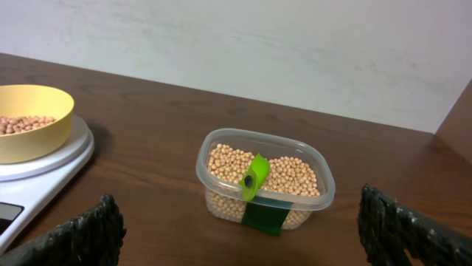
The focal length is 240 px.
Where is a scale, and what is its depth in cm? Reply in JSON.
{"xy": [35, 178], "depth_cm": 26.4}
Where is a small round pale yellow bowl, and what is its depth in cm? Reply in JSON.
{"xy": [26, 100], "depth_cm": 30.7}
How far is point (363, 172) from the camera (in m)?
0.447
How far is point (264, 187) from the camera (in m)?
0.285
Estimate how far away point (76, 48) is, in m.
0.568
